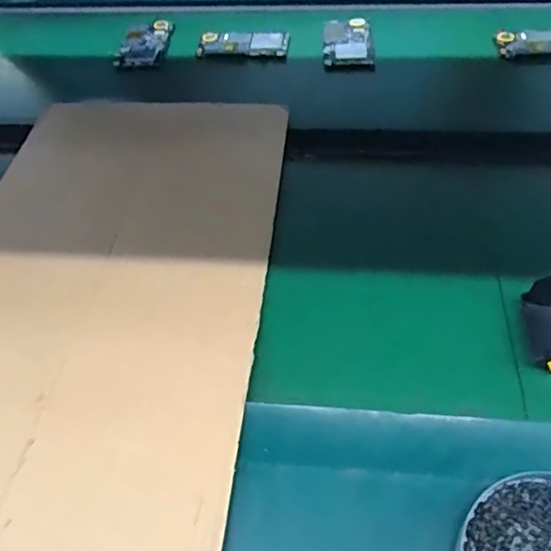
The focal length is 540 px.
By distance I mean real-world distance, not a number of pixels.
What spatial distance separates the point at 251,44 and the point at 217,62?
50 mm

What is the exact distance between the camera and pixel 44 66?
0.914 meters

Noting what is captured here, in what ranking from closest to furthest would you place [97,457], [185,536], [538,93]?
[185,536] < [97,457] < [538,93]

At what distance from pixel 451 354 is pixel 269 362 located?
0.477ft

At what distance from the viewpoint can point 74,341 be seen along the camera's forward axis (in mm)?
434

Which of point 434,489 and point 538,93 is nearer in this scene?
point 434,489

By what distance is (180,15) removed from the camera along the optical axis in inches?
31.30

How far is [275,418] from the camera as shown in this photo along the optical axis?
1.264 ft

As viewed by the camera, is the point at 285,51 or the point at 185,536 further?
the point at 285,51

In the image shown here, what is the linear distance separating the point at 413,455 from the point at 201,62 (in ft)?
1.892

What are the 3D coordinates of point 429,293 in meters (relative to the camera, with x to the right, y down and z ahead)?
(0.133, 0.015, 0.464)

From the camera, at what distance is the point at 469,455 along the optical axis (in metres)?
0.358

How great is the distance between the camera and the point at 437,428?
369 millimetres

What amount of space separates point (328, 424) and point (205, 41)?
573 millimetres

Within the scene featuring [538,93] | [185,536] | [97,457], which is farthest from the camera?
[538,93]

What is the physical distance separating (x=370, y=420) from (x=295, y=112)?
18.79 inches

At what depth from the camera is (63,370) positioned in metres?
0.420

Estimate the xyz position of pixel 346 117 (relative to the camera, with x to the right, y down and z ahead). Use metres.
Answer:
(0.097, -0.213, 0.729)

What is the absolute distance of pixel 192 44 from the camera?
0.734 metres

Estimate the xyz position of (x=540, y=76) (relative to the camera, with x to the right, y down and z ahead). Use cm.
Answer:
(34.6, -26.0, 70.5)

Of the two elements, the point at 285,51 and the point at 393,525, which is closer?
the point at 393,525

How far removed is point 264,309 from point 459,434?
179 millimetres

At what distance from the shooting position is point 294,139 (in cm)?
59.1
